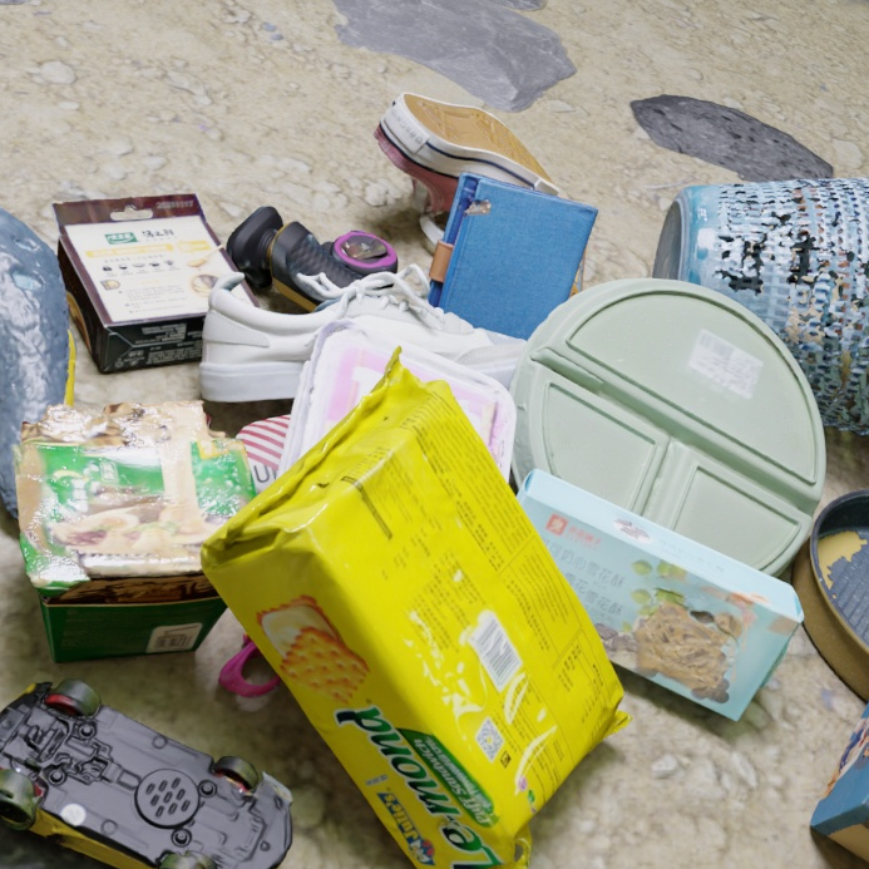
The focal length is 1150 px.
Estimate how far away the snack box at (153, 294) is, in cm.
80.5
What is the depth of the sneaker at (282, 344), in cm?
77.3
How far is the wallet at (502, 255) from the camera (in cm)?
84.9
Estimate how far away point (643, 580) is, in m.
0.66
